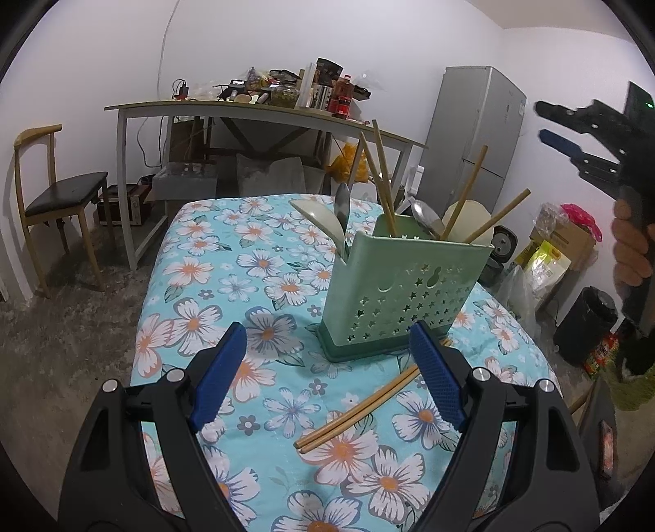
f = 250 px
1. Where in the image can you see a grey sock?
I can't tell, because I don't see any grey sock.
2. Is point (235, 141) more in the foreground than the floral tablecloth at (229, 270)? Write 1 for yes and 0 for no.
0
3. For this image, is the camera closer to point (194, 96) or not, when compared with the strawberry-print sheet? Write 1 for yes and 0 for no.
No strawberry-print sheet in view, so I can't say.
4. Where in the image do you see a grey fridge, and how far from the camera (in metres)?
(471, 135), 1.57 meters
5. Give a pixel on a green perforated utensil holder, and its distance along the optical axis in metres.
(393, 295), 0.23 meters
